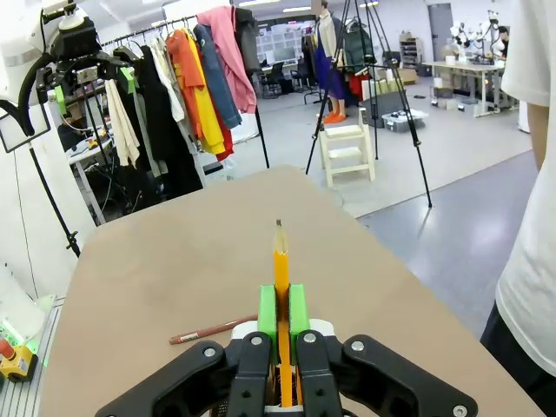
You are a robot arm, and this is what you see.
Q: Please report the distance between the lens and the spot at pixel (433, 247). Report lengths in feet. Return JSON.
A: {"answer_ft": 6}
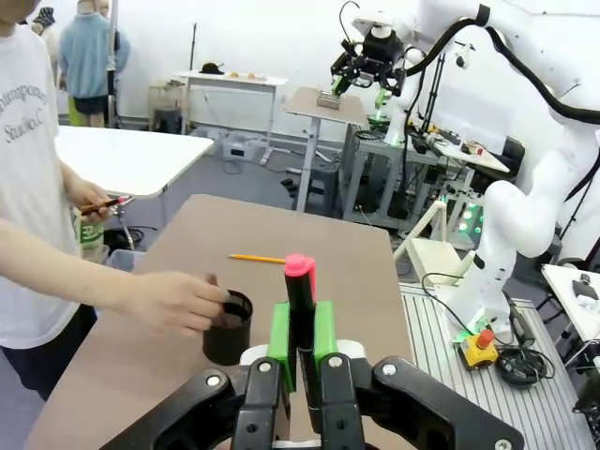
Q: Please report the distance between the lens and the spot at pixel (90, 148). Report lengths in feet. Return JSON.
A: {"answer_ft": 4}
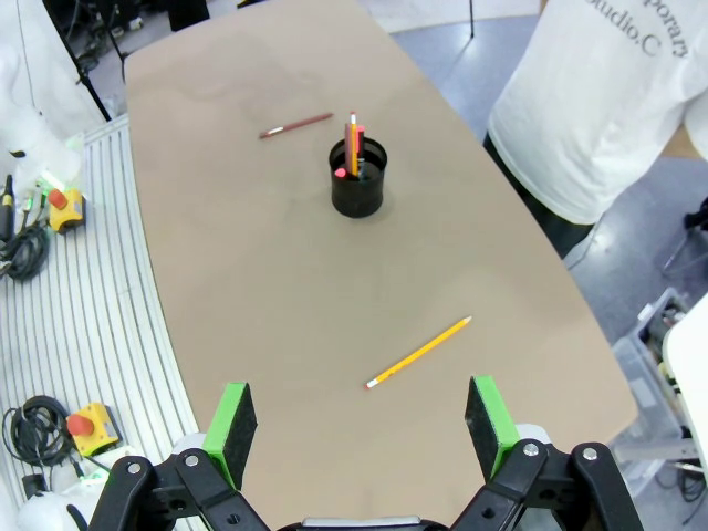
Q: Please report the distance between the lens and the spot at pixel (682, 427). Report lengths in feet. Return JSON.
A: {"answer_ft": 4}
